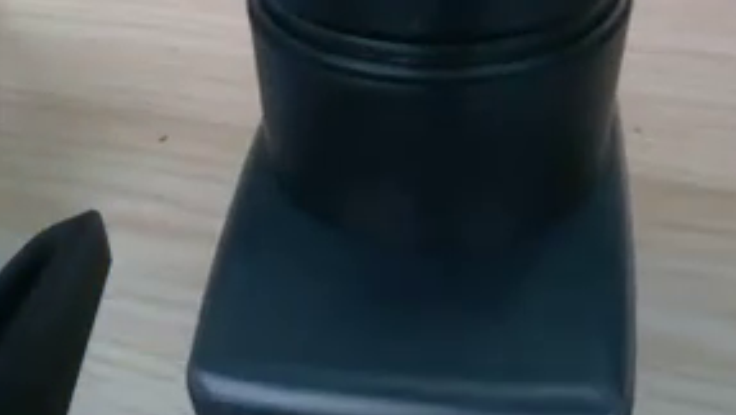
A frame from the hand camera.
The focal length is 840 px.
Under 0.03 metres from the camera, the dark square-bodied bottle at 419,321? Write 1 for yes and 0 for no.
0

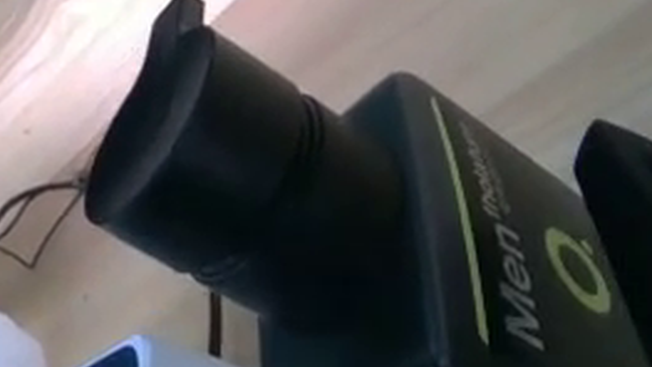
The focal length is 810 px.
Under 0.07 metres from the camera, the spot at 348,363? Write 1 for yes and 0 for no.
0

